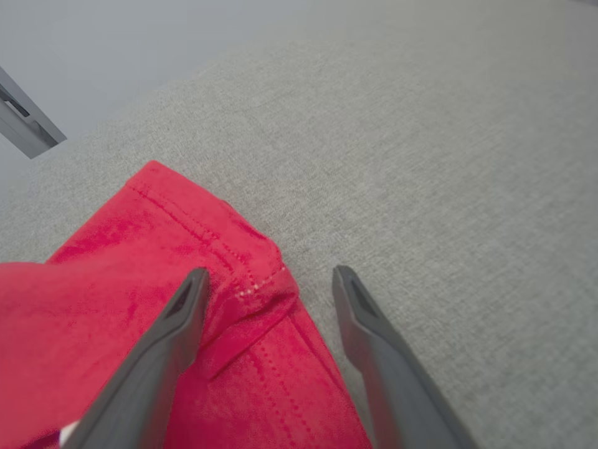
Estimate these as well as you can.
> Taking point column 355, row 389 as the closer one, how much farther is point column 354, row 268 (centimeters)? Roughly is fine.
2
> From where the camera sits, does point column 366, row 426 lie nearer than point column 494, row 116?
Yes
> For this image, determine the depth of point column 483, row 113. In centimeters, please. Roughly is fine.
15
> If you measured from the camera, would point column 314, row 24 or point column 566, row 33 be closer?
point column 566, row 33
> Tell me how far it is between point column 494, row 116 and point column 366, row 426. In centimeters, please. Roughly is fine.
14
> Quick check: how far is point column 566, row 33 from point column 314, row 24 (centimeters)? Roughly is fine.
16
